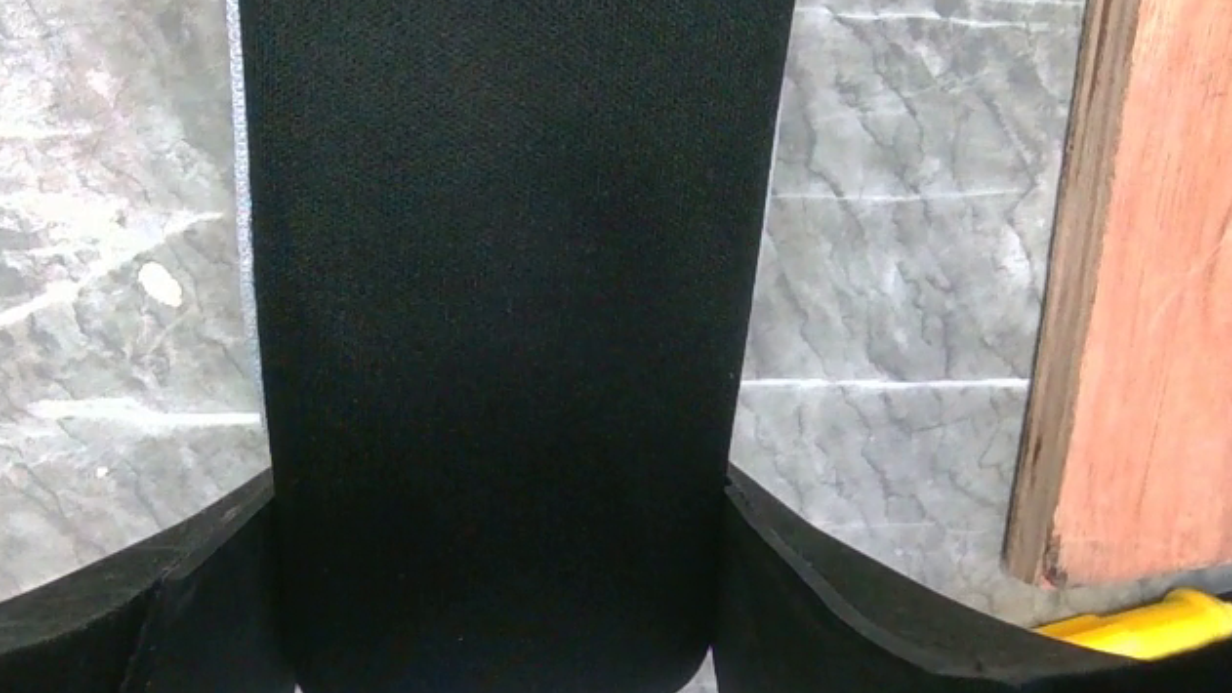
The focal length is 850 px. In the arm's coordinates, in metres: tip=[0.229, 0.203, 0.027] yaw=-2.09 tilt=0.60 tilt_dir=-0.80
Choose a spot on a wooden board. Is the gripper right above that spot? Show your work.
Wooden board: at (1186, 469)
Going straight down, the gripper lands at: (509, 473)
Error right in the picture: about 0.157 m
Error up in the picture: about -0.017 m
Picture right, in the arm's axes = (cos(yaw), sin(yaw)) = (cos(-2.09), sin(-2.09)) = (-0.496, -0.868)
Picture up, in the arm's axes = (-sin(yaw), cos(yaw)) = (0.868, -0.496)
Move = error right * picture right + error up * picture up = 0.157 * (-0.496, -0.868) + (-0.017) * (0.868, -0.496) = (-0.093, -0.128) m
Goal = tip + move = (0.229, 0.203) + (-0.093, -0.128) = (0.136, 0.075) m
Distance to move = sqrt((-0.093)^2 + (-0.128)^2) = 0.158 m
Lined up (within 0.02 m)? 0.158 >= 0.02, so no
